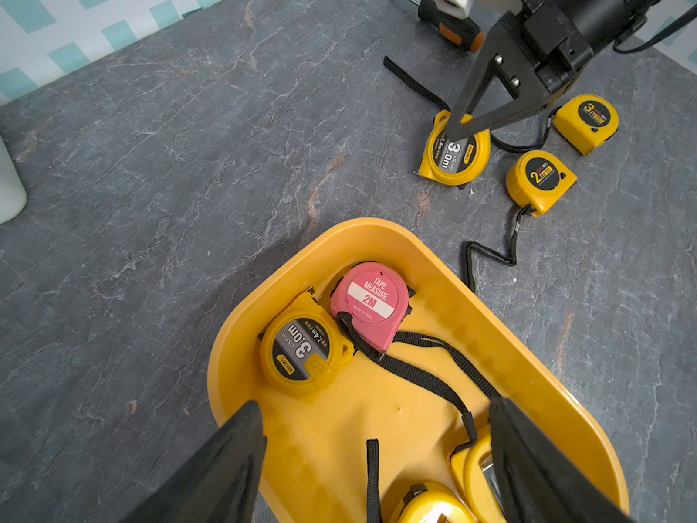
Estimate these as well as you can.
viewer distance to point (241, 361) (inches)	8.0
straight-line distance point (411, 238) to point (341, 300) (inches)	2.8
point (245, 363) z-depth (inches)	8.2
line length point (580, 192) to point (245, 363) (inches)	14.0
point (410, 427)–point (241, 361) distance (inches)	5.2
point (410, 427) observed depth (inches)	8.7
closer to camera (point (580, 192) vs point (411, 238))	point (411, 238)
